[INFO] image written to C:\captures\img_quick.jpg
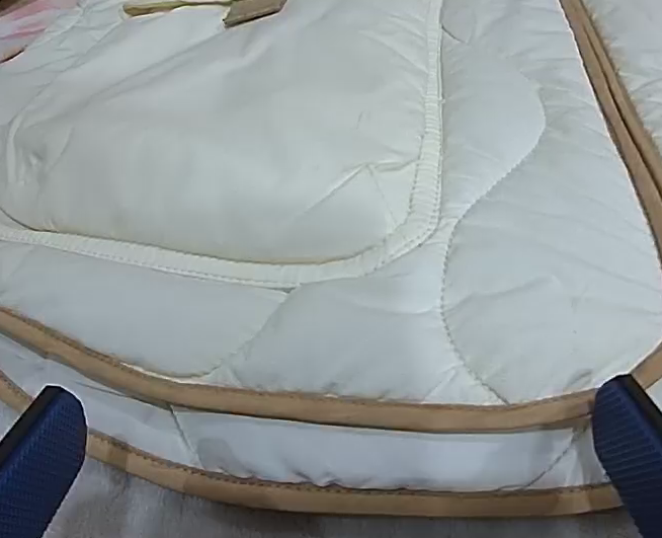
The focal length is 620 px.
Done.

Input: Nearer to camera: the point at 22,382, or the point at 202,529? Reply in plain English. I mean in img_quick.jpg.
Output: The point at 202,529, it seems.
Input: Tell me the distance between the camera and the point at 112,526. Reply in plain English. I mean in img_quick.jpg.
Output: It's 5.5 inches away.
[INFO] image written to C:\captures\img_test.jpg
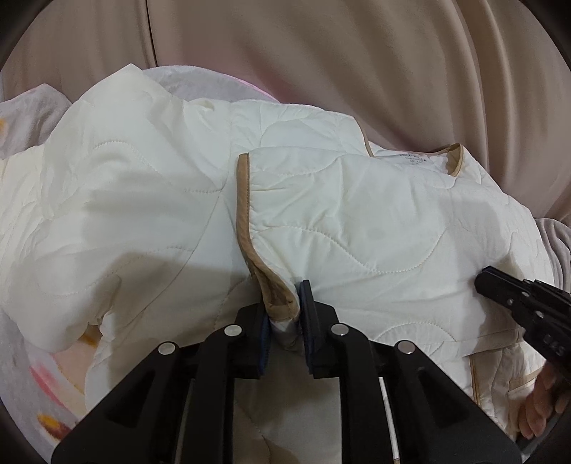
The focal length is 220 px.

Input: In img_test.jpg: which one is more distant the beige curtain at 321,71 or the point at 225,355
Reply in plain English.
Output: The beige curtain at 321,71 sits farther back.
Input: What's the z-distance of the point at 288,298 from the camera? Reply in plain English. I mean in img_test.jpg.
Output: 3.8 inches from the camera.
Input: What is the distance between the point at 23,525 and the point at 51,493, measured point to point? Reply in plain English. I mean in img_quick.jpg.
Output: I get 0.5 inches.
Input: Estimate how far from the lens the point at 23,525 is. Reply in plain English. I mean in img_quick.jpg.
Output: Roughly 3.4 inches.
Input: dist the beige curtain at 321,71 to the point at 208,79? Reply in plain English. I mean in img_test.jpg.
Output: 5.6 inches or so.
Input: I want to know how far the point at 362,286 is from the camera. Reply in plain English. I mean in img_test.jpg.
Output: Approximately 4.9 inches.
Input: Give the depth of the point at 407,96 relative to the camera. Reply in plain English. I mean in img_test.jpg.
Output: Estimated at 8.8 inches.
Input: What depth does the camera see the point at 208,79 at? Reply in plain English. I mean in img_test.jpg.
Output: Roughly 8.0 inches.
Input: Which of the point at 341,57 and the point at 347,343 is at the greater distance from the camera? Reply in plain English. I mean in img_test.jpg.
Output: The farther one is the point at 341,57.
